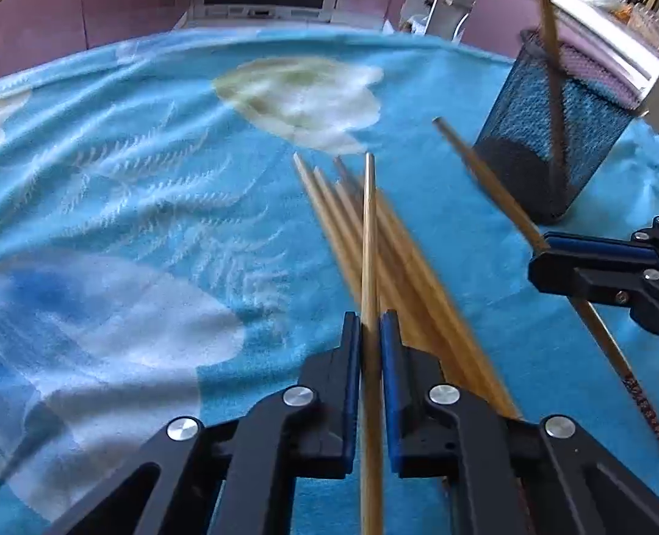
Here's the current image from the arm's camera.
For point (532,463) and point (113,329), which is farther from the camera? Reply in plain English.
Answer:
Of point (532,463) and point (113,329), the one with the larger depth is point (113,329).
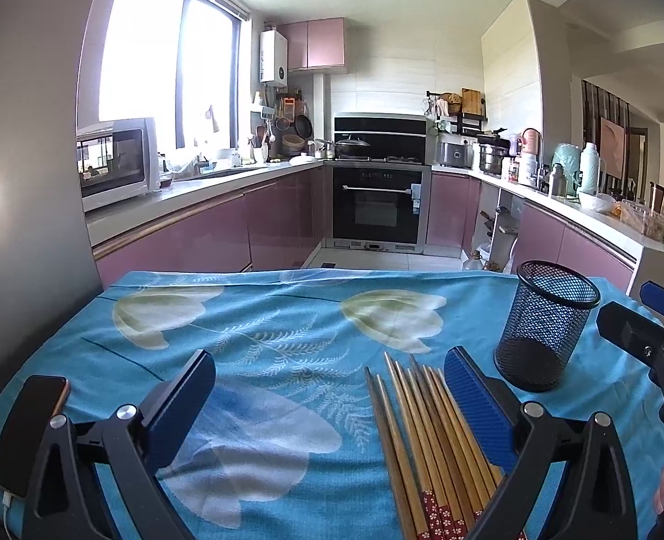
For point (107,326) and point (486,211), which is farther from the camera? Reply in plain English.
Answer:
Of point (107,326) and point (486,211), the one with the larger depth is point (486,211).
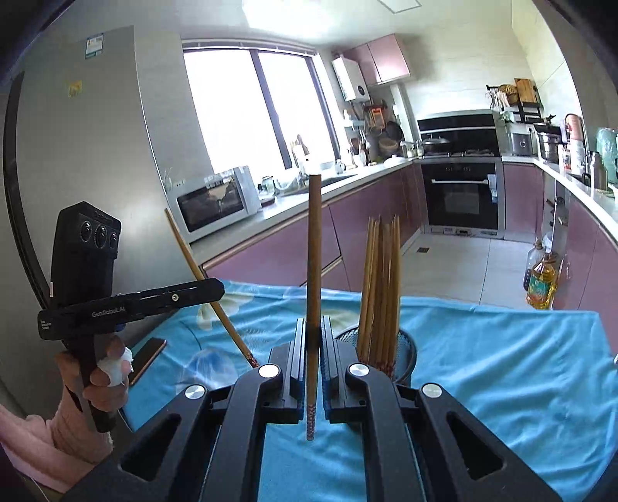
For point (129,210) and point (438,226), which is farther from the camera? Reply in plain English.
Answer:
Of point (129,210) and point (438,226), the one with the larger depth is point (438,226).
